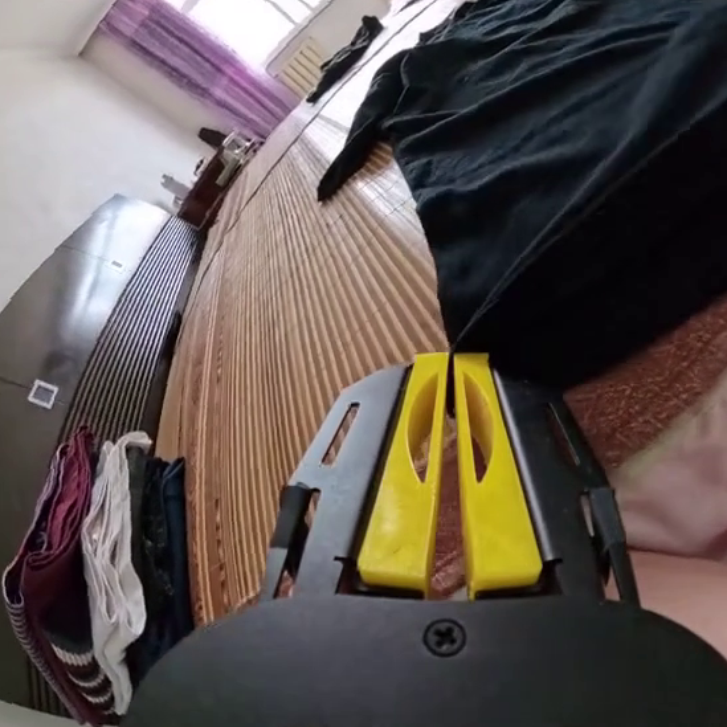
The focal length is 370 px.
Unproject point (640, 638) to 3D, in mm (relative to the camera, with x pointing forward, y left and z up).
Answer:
(36, -39, -43)

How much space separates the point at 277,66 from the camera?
153.67 inches

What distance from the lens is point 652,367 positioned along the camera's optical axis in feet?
0.460

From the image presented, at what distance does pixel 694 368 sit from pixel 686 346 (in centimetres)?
1.2

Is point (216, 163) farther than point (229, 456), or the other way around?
point (216, 163)

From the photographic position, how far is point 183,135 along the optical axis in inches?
166.10

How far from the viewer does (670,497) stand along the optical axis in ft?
0.428

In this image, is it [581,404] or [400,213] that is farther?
[400,213]

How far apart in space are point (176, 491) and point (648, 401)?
692mm

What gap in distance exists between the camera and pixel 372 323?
0.346 m

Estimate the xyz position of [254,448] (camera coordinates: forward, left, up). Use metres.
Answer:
(0.431, 0.130, -0.098)

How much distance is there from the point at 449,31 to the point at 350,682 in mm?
865

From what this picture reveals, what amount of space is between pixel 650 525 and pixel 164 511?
0.652 meters

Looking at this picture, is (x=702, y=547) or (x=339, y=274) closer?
(x=702, y=547)

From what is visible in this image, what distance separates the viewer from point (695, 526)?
12.6cm

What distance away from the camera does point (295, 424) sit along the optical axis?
37.0cm

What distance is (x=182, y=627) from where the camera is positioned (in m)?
0.411

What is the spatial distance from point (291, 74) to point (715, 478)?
215.71 inches

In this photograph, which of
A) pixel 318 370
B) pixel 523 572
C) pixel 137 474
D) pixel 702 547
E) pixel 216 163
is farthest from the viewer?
pixel 216 163

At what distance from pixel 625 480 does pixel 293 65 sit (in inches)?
215.74

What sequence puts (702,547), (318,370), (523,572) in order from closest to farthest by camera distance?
1. (523,572)
2. (702,547)
3. (318,370)

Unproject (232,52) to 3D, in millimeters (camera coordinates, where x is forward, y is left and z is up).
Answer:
(3578, 1843, 3764)

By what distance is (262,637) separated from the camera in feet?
0.163
